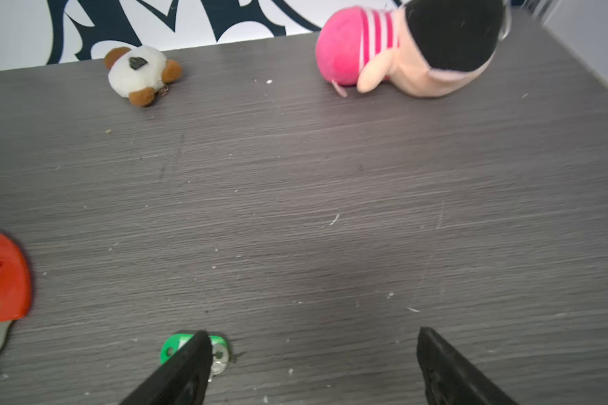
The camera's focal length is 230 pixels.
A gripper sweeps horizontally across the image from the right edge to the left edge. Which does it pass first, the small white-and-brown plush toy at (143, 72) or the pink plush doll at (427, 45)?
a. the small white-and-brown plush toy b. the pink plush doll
b
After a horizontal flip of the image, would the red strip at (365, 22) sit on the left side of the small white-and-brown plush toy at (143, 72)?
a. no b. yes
b
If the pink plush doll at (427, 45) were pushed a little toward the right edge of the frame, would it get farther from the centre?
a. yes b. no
a
